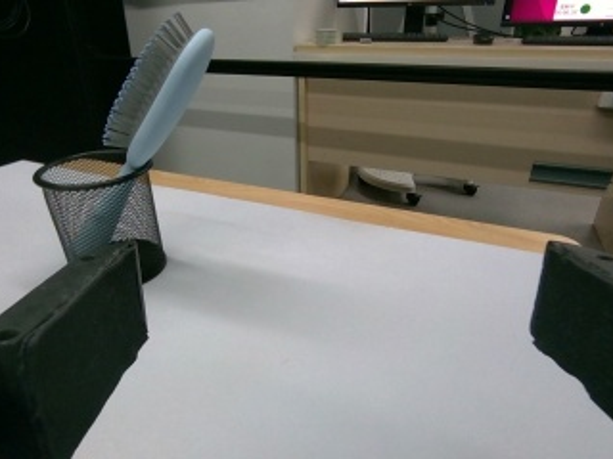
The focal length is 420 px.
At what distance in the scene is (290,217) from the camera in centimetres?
47.7

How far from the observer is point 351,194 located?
6.912 ft

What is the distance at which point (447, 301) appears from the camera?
1.092 feet

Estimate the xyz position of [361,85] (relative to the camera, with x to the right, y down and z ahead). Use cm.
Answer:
(18.6, -49.3, 142.1)

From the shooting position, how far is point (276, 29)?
1.409m

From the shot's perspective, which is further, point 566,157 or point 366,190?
point 366,190

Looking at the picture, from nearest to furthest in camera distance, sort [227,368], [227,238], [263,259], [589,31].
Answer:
1. [227,368]
2. [263,259]
3. [227,238]
4. [589,31]

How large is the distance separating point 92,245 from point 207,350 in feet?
0.425

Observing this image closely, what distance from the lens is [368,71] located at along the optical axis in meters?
1.098

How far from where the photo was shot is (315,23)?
1.545 meters

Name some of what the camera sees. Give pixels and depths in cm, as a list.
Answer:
- cup [100,213]: 31.4 cm

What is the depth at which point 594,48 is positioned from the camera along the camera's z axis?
1104 mm

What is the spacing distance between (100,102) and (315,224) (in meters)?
1.342

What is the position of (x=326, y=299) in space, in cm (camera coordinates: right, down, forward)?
(1.6, 5.6, 33.6)

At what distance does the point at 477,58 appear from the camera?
4.011 ft

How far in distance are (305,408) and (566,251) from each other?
0.193 metres

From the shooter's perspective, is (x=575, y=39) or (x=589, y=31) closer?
(x=575, y=39)
